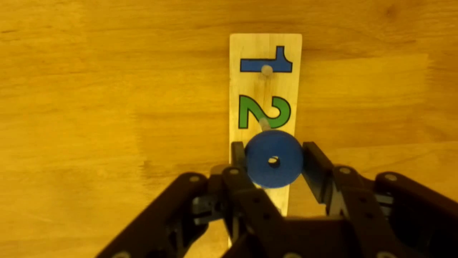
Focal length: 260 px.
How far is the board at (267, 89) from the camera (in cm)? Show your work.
Actual size ≈ 5.5 cm
Opposite edges: (229, 89), (297, 89)
Size in pixels = 297 - 229 = 68 px
Distance from the camera = focal length · actual size / size in pixels = 260 · 5.5 / 68 = 21.0 cm
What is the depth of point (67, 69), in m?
0.21
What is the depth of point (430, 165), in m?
0.23
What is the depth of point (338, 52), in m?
0.20
